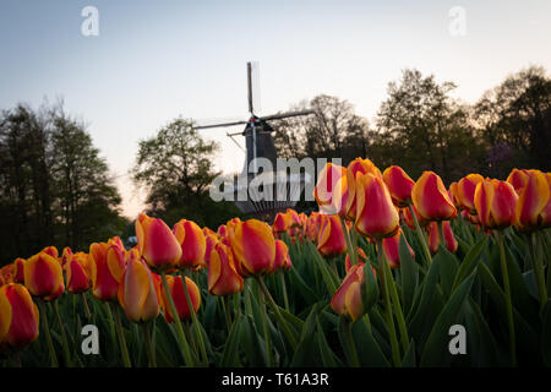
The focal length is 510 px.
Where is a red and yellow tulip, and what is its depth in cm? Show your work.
Pixel: (375, 208)
Opposite edges: (366, 174), (382, 237)
Apparent span = √((382 - 366)² + (237 - 174)²) = 65 px
Actual span ≈ 6.8 cm
Distance = focal length · actual span / apparent span = 510 · 6.8 / 65 = 53.4 cm
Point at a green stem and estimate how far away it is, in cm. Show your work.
Pixel: (507, 299)
Opposite edges: (500, 230), (514, 366)
Apparent span = √((514 - 500)² + (366 - 230)²) = 137 px
Actual span ≈ 15.1 cm
Distance = focal length · actual span / apparent span = 510 · 15.1 / 137 = 56.2 cm
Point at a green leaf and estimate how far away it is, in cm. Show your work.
Pixel: (442, 328)
Opposite edges: (429, 365), (472, 275)
Apparent span = √((472 - 429)² + (365 - 275)²) = 100 px
Actual span ≈ 10.3 cm
Distance = focal length · actual span / apparent span = 510 · 10.3 / 100 = 52.5 cm
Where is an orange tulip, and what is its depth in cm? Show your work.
Pixel: (138, 292)
Opposite edges: (132, 254), (142, 320)
Apparent span = √((142 - 132)² + (320 - 254)²) = 67 px
Actual span ≈ 6.9 cm
Distance = focal length · actual span / apparent span = 510 · 6.9 / 67 = 52.5 cm
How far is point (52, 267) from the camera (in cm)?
73.9
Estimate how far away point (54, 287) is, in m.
0.737
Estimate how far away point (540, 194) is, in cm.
56.8
